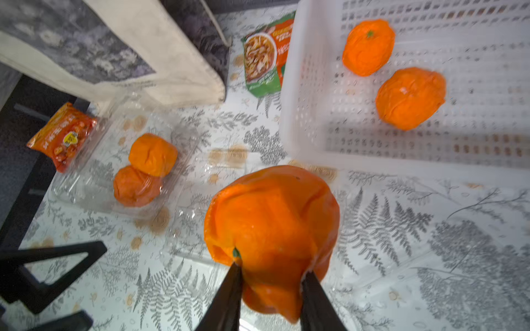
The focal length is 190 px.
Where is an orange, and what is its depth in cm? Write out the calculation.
Pixel: (411, 95)
Edge pixels: (392, 76), (430, 116)
Size in pixels = √((430 − 392)² + (116 − 76)²) = 55 px
Physical size ≈ 6.1 cm
Distance = focal length × physical size ÷ size in pixels = 190 × 6.1 ÷ 55 = 21.1 cm
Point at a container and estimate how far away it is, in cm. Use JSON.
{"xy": [135, 114], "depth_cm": 43.1}
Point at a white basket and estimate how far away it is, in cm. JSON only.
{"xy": [466, 39], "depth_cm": 26.6}
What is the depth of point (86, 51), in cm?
29.5
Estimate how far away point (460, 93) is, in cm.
25.2
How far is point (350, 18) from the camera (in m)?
0.283
